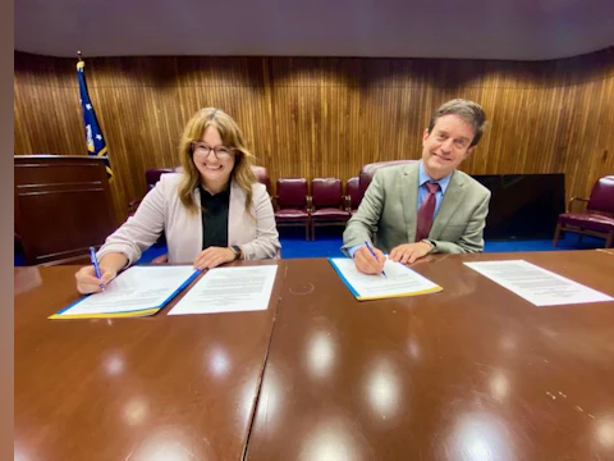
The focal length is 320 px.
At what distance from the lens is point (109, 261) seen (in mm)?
1041

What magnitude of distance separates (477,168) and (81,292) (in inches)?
212

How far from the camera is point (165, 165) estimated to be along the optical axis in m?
4.94

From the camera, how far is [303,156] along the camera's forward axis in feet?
16.0

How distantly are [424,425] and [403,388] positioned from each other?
0.21ft

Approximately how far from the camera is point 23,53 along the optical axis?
4.44 metres

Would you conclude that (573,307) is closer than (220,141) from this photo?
Yes

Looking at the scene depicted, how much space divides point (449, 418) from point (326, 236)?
4.31m

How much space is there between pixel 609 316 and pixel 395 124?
4554mm

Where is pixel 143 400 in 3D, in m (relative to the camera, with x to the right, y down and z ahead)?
(-0.23, 0.24, 0.47)

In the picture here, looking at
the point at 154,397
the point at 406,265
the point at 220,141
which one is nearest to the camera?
the point at 154,397

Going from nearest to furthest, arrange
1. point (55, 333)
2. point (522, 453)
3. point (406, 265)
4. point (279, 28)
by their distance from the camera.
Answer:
1. point (522, 453)
2. point (55, 333)
3. point (406, 265)
4. point (279, 28)

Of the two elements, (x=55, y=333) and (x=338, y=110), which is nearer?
(x=55, y=333)

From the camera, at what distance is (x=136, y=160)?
492 cm

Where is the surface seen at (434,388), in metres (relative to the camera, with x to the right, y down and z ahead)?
(0.19, 0.23, 0.47)

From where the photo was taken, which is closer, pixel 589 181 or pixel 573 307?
pixel 573 307

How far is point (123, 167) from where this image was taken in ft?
16.2

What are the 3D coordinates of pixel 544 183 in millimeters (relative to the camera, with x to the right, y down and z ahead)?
(3184, -626, 4190)

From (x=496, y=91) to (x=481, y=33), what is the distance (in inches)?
52.4

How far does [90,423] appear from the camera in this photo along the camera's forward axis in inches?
17.0

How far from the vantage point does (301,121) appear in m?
4.75

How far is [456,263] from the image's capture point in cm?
105

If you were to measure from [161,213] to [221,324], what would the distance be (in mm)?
953
